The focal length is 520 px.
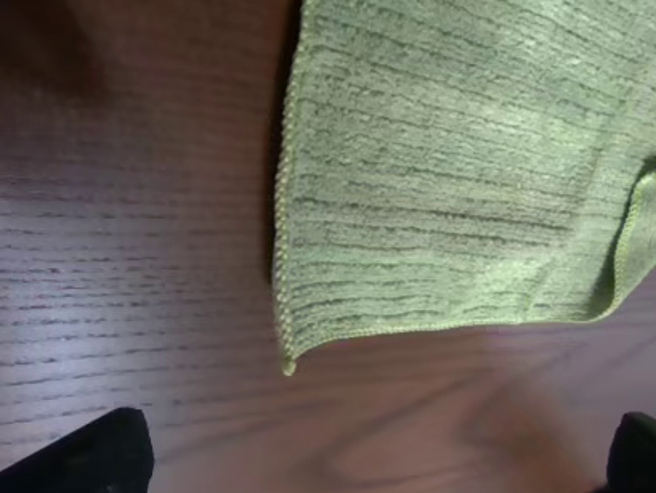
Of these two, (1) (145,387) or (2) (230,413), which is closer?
(1) (145,387)

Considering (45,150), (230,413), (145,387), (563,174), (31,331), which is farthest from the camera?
(563,174)

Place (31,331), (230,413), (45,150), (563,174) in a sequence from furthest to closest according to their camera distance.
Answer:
(563,174) > (230,413) > (31,331) > (45,150)

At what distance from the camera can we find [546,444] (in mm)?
352

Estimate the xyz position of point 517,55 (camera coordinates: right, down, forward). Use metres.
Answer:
(0.067, -0.067, 0.177)

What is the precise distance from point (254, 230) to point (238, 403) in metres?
0.07

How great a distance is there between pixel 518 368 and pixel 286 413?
0.14 meters

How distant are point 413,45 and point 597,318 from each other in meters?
0.22

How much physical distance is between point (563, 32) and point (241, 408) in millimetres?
183

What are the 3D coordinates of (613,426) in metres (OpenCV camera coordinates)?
(0.232, 0.146, 0.400)

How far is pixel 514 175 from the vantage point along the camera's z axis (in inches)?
8.12

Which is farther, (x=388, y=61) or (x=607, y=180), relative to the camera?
(x=607, y=180)

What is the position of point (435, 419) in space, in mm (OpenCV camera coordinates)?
(57, 91, 268)

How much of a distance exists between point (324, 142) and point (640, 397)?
382 mm

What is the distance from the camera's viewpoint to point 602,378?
34.3 centimetres

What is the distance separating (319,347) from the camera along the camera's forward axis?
20.3cm

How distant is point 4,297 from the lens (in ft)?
0.47

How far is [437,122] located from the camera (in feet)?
0.58

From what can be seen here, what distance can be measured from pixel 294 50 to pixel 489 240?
0.388ft

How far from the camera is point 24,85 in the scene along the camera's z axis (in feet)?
0.40

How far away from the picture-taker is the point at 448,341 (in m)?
0.24

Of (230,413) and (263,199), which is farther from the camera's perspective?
(230,413)

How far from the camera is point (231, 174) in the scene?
0.501 feet
